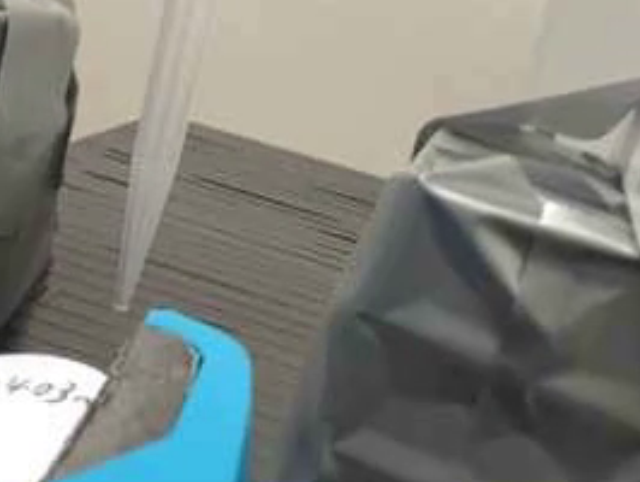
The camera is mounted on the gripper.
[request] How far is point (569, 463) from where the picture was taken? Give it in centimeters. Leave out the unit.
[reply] 23.6
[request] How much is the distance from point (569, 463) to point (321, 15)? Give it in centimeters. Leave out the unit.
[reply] 57.7
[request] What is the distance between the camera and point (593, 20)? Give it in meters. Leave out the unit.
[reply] 0.436
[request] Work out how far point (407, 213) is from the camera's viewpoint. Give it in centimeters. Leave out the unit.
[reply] 23.1
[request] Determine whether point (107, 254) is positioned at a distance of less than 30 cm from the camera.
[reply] No.
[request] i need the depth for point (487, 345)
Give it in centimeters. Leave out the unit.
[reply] 23.3
